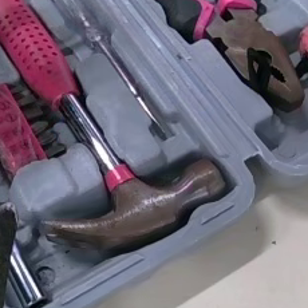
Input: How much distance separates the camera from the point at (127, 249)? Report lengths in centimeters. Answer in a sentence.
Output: Along the camera's viewing axis, the point at (127, 249) is 20.5 cm out.
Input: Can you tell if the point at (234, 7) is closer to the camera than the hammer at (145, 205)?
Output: No.
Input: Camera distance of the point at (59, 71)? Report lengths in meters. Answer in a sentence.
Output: The point at (59, 71) is at a depth of 0.245 m.
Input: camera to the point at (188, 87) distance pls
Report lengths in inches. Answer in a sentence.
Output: From the viewpoint of this photo, the point at (188, 87) is 9.4 in away.
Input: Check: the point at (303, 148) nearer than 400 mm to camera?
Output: Yes.
